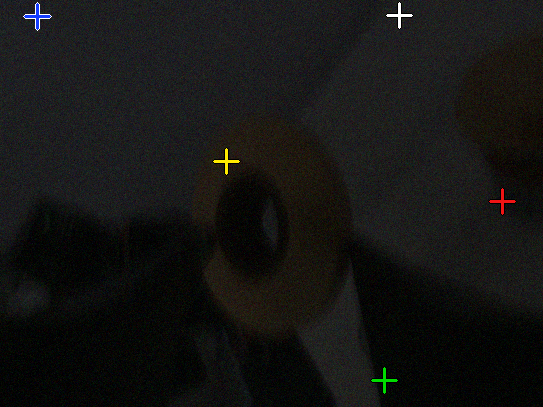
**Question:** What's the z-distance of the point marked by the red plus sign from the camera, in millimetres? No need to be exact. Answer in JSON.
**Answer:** {"estimate_mm": 380}

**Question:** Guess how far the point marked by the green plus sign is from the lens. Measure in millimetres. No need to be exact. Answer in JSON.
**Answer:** {"estimate_mm": 105}

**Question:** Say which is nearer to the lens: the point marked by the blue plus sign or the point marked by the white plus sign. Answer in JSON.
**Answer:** {"estimate": "point marked by the blue plus sign"}

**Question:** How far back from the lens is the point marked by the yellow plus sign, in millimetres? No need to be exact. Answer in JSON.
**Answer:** {"estimate_mm": 199}

